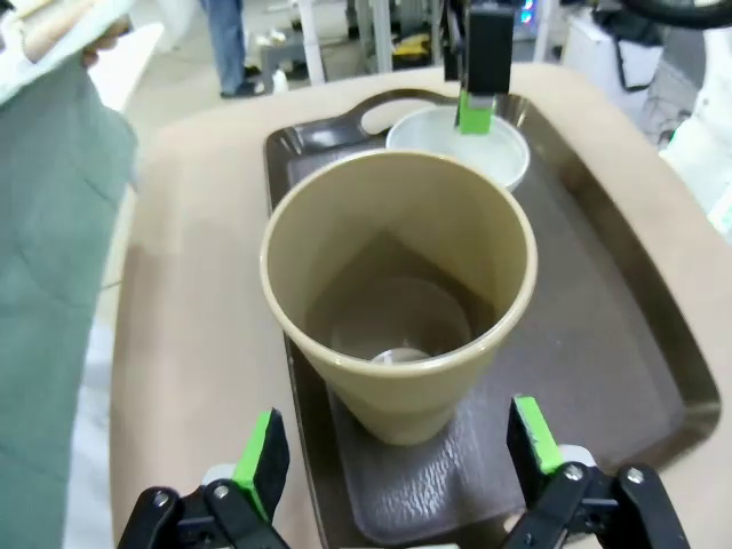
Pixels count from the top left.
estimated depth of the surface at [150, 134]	2037 mm
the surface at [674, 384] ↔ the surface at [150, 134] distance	2553 mm
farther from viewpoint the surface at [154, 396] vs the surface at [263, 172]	The surface at [263, 172]
